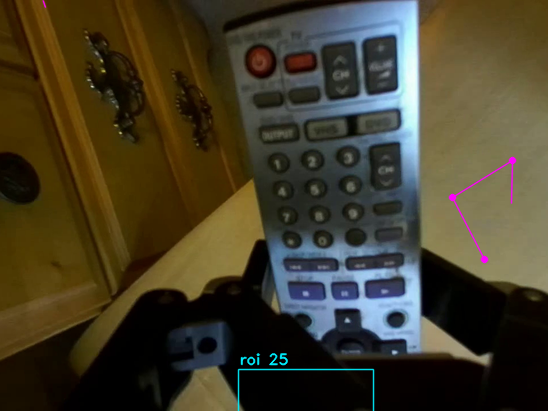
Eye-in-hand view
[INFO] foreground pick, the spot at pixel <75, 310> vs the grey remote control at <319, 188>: the grey remote control at <319, 188>
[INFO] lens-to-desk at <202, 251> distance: 29 centimetres
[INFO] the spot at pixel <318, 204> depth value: 13 centimetres
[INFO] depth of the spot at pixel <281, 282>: 15 centimetres
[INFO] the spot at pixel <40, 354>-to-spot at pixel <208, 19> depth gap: 36 centimetres
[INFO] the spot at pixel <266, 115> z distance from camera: 12 centimetres
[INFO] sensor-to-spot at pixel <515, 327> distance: 10 centimetres
